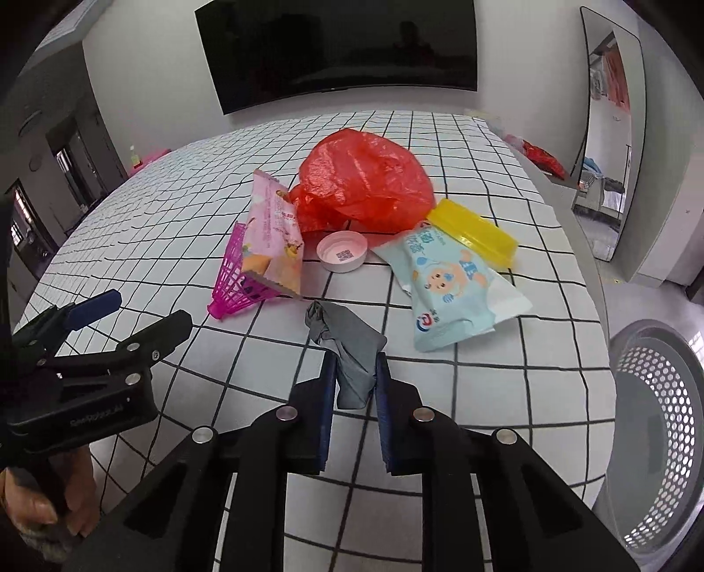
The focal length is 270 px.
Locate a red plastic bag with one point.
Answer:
(365, 181)

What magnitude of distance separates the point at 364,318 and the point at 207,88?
1.839m

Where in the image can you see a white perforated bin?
[656, 440]

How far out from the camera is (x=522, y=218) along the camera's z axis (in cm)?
22.8

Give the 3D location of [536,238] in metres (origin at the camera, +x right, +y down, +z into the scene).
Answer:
(0.172, -0.058, 0.208)

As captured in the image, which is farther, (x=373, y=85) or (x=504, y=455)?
(x=373, y=85)

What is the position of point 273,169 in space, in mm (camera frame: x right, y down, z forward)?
(-122, -199, 366)

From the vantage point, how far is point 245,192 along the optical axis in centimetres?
32.7

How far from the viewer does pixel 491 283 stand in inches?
5.61

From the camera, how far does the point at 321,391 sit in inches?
3.52

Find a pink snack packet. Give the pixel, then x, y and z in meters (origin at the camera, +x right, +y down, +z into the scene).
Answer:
(275, 233), at (-0.050, -0.042, 0.165)

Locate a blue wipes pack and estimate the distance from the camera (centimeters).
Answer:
(453, 286), 14.6 centimeters

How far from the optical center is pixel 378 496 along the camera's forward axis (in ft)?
0.360

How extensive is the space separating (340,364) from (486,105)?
147.2 centimetres

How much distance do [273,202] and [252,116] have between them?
159.9 cm

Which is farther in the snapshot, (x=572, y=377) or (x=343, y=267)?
(x=343, y=267)

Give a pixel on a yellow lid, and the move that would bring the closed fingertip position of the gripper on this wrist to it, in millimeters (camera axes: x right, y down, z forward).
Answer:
[473,231], offset (75, -80, 26)

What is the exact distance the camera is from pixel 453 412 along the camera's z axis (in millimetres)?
132

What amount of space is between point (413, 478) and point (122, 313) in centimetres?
31.4

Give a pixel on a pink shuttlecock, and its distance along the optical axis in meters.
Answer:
(238, 282), 0.183 meters

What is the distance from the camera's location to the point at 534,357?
142 mm

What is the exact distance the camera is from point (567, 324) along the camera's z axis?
150 millimetres

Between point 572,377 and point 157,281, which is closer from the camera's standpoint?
point 572,377
